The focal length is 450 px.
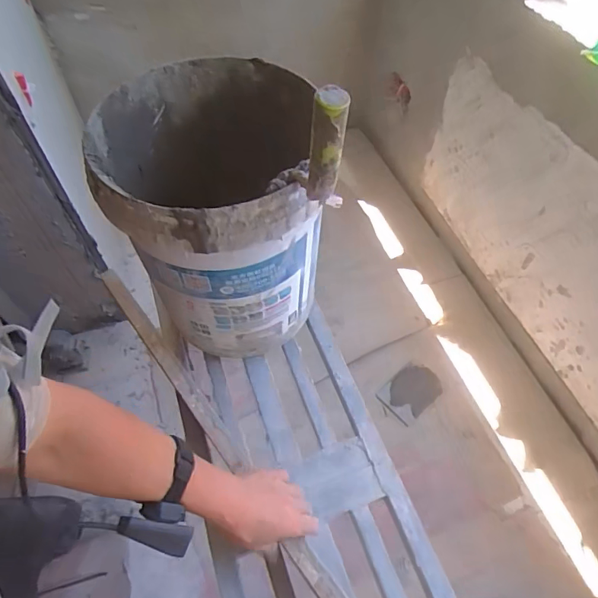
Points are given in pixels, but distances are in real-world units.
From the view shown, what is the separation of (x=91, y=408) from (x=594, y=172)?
113.5 cm

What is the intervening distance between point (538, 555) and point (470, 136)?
1.21 meters

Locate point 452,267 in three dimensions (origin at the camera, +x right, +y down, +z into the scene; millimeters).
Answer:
(557, -115, 1643)

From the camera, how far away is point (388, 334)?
1.50 metres

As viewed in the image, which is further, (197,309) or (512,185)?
(512,185)

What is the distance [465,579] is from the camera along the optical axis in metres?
1.15

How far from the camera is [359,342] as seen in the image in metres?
1.48

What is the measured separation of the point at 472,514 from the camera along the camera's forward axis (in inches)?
48.06

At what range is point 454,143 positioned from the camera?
1497 millimetres

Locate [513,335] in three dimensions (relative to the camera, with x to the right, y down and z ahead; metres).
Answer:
(0.679, 0.115, 1.439)

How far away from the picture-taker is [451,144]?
4.946 feet

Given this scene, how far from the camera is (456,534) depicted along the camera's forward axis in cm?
120.1

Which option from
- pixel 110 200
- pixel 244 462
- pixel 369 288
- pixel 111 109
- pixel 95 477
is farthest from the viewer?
pixel 369 288

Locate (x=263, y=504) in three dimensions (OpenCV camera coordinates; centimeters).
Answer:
(-4.3, 24.6, 54.4)

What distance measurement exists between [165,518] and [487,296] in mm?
1326

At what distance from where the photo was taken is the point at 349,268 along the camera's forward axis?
5.369 feet

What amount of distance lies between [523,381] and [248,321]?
1.06 meters

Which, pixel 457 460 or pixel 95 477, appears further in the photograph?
pixel 457 460

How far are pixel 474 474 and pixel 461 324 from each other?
47.8cm

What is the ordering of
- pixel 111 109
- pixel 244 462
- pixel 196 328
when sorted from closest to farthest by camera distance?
1. pixel 111 109
2. pixel 244 462
3. pixel 196 328

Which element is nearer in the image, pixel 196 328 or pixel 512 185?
pixel 196 328

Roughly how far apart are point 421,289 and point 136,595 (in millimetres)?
1209

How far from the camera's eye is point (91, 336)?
145.5 centimetres
